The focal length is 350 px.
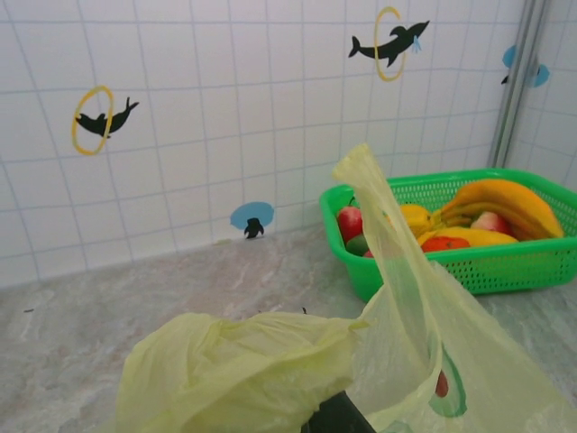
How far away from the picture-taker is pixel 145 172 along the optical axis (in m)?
0.596

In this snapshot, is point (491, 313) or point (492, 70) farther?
point (492, 70)

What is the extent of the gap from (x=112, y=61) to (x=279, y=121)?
0.928 ft

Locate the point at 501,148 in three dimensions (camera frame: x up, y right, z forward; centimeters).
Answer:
(17.0, 52.2, 85.3)

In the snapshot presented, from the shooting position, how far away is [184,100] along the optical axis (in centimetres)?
57.4

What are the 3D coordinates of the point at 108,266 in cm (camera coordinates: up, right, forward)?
(-8.6, -31.9, 62.7)

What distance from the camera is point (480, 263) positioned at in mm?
457

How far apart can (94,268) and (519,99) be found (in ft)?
3.160

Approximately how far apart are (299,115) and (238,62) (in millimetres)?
145

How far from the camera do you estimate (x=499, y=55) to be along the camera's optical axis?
30.34 inches

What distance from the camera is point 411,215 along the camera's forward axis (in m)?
0.589

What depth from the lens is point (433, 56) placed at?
2.334ft

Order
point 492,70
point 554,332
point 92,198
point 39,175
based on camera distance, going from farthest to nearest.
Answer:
point 492,70
point 92,198
point 39,175
point 554,332

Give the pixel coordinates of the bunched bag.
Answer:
(234, 370)

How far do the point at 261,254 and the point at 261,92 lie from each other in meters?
0.284

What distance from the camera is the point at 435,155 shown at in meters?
0.818

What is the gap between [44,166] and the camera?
536 millimetres

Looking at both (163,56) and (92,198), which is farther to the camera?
(92,198)
